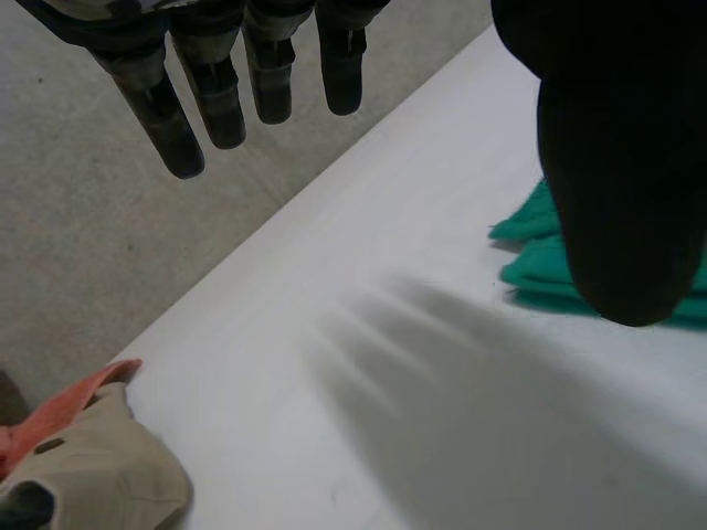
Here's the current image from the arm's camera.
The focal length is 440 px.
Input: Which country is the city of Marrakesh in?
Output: Marrakesh is in Morocco.
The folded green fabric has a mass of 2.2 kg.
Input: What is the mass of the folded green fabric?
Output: The folded green fabric has a mass of 2.2 kg.
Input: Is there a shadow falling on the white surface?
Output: Yes, a shadow falls across the white surface.
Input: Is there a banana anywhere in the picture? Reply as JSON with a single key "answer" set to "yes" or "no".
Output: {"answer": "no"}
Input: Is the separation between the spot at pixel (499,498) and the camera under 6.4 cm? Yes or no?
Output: no
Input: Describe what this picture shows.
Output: Dark robotic fingers reach over a white surface with folded green fabric on the right and beige and reddish fabric at the lower left, with a grey floor beyond.
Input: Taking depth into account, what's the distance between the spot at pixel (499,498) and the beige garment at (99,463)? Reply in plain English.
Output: Best guess: 19.6 cm.
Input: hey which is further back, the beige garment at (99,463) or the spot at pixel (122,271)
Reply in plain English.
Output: The spot at pixel (122,271) is further away.
